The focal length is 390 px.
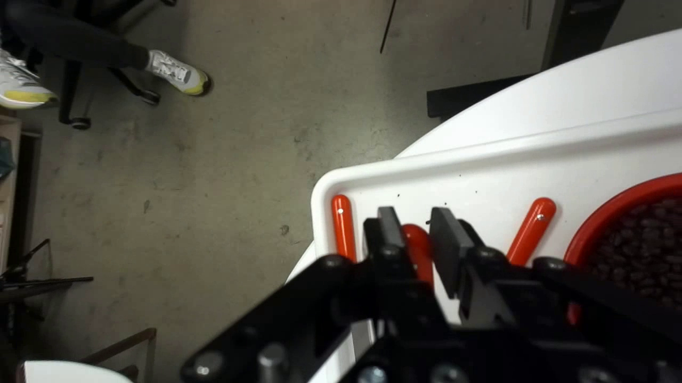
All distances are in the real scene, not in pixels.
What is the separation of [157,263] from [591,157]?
1499 millimetres

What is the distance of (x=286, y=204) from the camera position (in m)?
1.283

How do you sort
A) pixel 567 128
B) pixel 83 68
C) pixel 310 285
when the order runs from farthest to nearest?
1. pixel 83 68
2. pixel 567 128
3. pixel 310 285

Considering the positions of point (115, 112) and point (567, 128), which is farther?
point (115, 112)

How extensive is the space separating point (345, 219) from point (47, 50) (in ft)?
3.803

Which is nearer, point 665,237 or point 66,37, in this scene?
point 665,237

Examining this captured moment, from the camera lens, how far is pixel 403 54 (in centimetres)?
115.3

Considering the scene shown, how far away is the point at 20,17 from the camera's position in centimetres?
98.1

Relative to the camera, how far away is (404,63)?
1.150 m

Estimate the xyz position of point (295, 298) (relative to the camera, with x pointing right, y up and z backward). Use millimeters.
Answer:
(-12, -29, -105)

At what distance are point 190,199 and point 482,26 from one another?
1120 mm

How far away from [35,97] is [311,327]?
122.4 cm

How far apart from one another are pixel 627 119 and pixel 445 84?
33.71 inches

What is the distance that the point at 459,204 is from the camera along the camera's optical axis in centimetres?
34.1

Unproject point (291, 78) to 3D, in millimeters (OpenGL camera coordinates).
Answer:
(-165, 379, -1307)

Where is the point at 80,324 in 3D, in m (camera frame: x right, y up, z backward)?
(-1.066, -0.548, -1.606)

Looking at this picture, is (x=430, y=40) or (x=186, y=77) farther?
(x=186, y=77)

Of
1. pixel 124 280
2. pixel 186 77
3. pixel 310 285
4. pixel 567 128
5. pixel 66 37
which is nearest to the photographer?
pixel 310 285

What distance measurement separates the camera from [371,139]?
3.873 ft

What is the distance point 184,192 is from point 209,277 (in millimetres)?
331

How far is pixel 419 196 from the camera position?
0.356 metres

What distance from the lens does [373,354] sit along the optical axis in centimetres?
9.0

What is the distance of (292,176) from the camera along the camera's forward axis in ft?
4.212
